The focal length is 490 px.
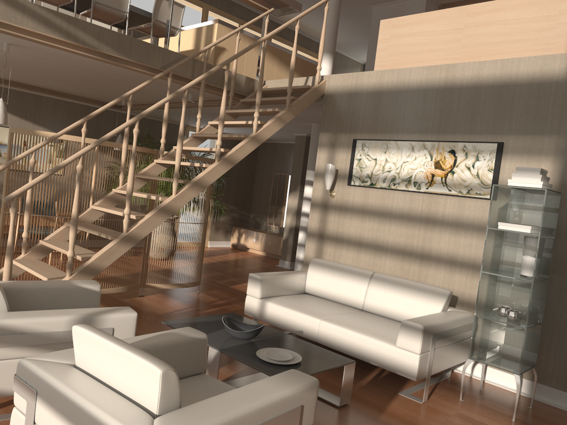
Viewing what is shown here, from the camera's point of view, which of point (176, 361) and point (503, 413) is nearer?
point (176, 361)

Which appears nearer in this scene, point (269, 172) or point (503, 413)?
point (503, 413)

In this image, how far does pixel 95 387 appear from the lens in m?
1.78

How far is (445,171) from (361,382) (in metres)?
2.00

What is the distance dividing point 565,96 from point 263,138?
2.61 meters

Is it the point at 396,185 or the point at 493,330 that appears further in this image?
the point at 396,185

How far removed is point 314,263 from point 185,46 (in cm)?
425

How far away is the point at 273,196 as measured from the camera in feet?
34.7

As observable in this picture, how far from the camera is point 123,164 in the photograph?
484 centimetres

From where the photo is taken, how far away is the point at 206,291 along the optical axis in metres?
6.12

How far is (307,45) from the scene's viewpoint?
11764mm

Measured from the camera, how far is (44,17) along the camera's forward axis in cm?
428

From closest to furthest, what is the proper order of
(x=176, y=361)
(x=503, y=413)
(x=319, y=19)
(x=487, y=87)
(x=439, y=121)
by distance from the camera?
(x=176, y=361), (x=503, y=413), (x=487, y=87), (x=439, y=121), (x=319, y=19)

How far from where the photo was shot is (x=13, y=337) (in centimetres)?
242

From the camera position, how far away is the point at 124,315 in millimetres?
2760

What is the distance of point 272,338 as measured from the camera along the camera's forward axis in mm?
3550

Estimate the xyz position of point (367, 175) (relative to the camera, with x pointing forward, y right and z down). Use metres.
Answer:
(5.00, 0.85, -0.37)

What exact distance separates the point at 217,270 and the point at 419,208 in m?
3.94

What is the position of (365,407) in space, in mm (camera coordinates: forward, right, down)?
(3287, 550, 1303)

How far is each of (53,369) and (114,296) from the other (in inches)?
141

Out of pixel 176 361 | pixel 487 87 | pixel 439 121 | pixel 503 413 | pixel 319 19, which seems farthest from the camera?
pixel 319 19

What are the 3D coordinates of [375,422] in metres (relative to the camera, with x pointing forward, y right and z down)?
(3.07, 0.58, 1.32)

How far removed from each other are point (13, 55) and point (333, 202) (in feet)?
12.6
